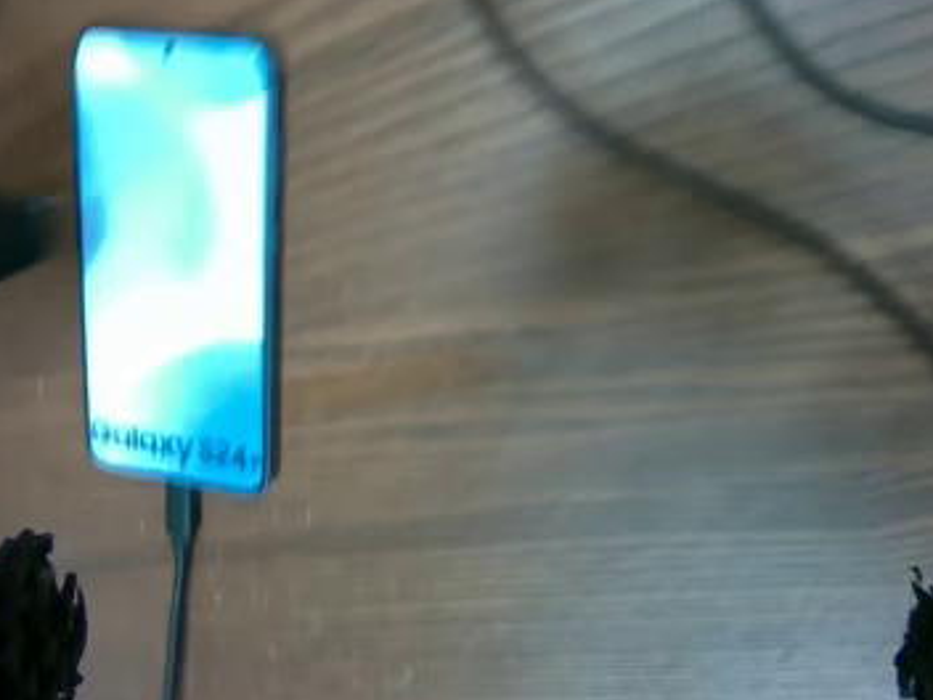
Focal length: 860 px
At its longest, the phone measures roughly 157mm.
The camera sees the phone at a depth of 281mm.
